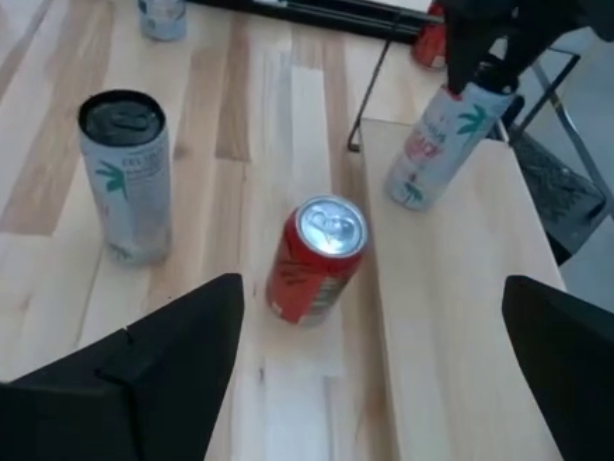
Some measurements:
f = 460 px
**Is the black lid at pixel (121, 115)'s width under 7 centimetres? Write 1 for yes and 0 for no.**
1

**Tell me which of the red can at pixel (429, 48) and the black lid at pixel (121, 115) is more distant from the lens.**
The red can

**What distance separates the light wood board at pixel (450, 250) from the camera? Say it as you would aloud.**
Forty-five centimetres

